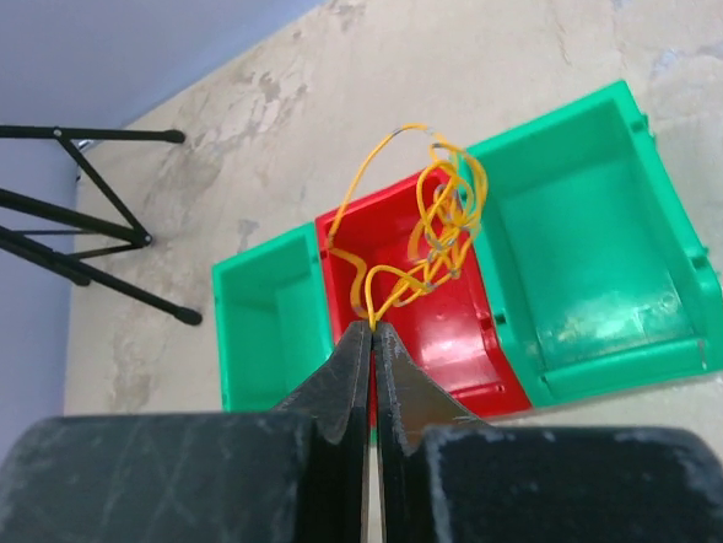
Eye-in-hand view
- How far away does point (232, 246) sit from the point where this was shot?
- 56.1cm.
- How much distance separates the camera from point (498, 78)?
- 42.5cm.
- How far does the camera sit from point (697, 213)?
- 32.2cm.
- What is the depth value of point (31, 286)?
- 73.4cm.
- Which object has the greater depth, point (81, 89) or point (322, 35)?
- Point (81, 89).
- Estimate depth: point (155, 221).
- 64.9cm.
